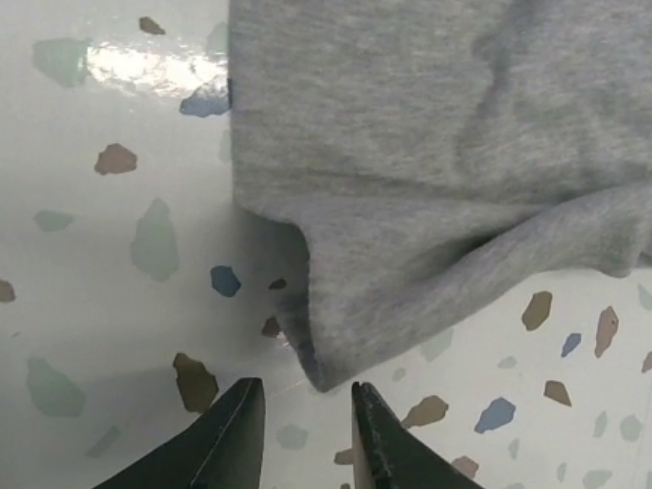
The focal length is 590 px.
| distance from pixel column 385, row 267 to pixel column 118, row 169 (cm) | 7.4 |
| distance from pixel column 71, row 95 to pixel column 159, row 248 (cm) | 4.2 |
| distance from pixel column 184, row 174 to pixel column 379, row 154 (cm) | 5.8 |
| pixel column 71, row 95 distance to camera (cm) | 14.5 |
| pixel column 375, row 375 or pixel column 184, row 174 in front | pixel column 184, row 174 |
